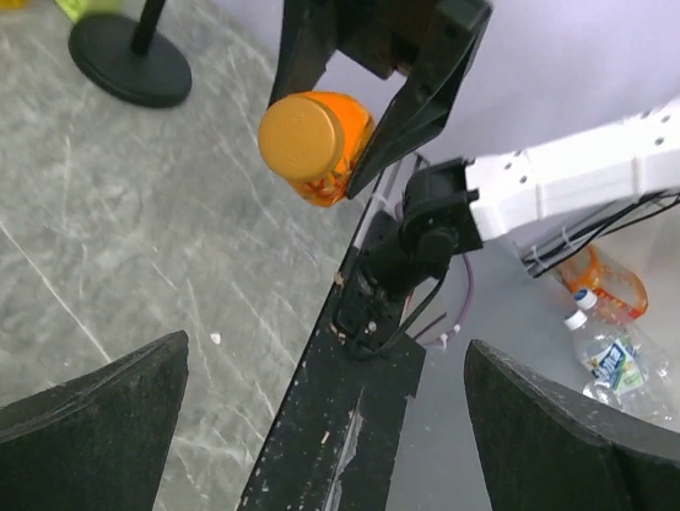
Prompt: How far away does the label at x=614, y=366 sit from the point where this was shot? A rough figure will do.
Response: 683 mm

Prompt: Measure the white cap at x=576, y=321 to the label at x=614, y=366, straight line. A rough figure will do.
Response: 81 mm

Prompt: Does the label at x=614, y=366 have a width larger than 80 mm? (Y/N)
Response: N

